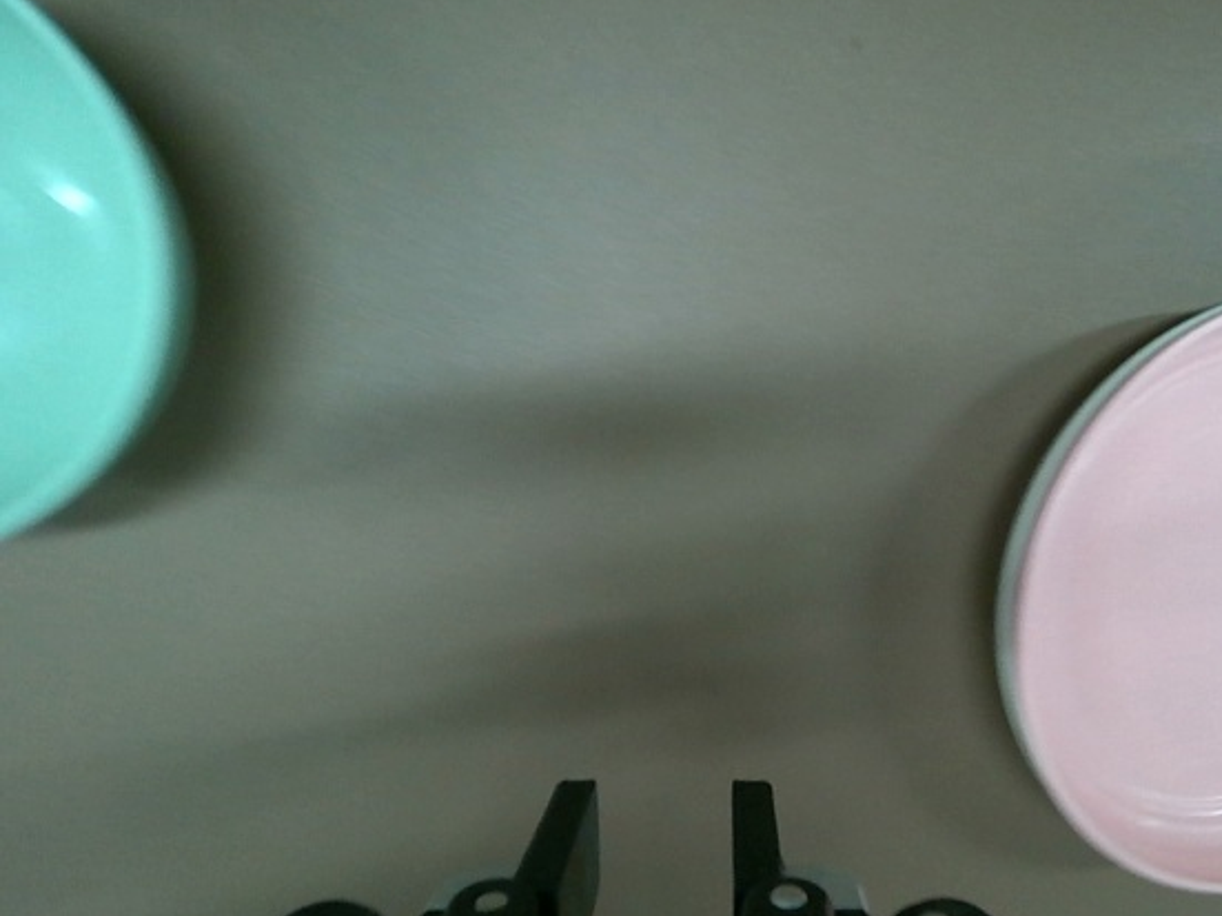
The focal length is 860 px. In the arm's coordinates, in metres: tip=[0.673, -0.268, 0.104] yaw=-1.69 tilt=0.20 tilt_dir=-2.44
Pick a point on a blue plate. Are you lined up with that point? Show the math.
Blue plate: at (92, 236)
Going straight down, the gripper lands at: (631, 628)
Error right in the image ≈ -0.133 m
Error up in the image ≈ 0.119 m
Image right, in the arm's axes = (cos(yaw), sin(yaw)) = (cos(-1.69), sin(-1.69)) = (-0.119, -0.993)
Image up, in the arm's axes = (-sin(yaw), cos(yaw)) = (0.993, -0.119)
Move = error right × image right + error up × image up = -0.133 × (-0.119, -0.993) + 0.119 × (0.993, -0.119) = (0.134, 0.118) m
Target = tip + move = (0.673, -0.268) + (0.134, 0.118) = (0.807, -0.150) m
Distance to move = √(0.134² + 0.118²) = 0.179 m
Lined up (within 0.02 m)? 0.179 ≥ 0.02, so no
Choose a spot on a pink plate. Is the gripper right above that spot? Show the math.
Pink plate: at (1209, 624)
Going straight down, the gripper lands at: (631, 628)
Error right in the image ≈ 0.195 m
Error up in the image ≈ -0.010 m
Image right, in the arm's axes = (cos(yaw), sin(yaw)) = (cos(-1.69), sin(-1.69)) = (-0.119, -0.993)
Image up, in the arm's axes = (-sin(yaw), cos(yaw)) = (0.993, -0.119)
Move = error right × image right + error up × image up = 0.195 × (-0.119, -0.993) + (-0.010) × (0.993, -0.119) = (-0.033, -0.192) m
Target = tip + move = (0.673, -0.268) + (-0.033, -0.192) = (0.640, -0.460) m
Distance to move = √((-0.033)² + (-0.192)²) = 0.195 m
Lined up (within 0.02 m)? 0.195 ≥ 0.02, so no
